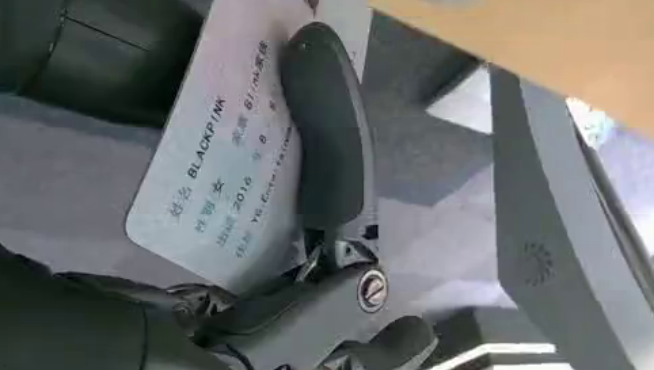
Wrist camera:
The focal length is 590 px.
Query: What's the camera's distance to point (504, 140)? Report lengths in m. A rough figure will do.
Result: 1.3 metres.
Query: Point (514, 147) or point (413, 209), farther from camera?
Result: Point (413, 209).
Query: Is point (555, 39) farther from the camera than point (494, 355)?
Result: No.
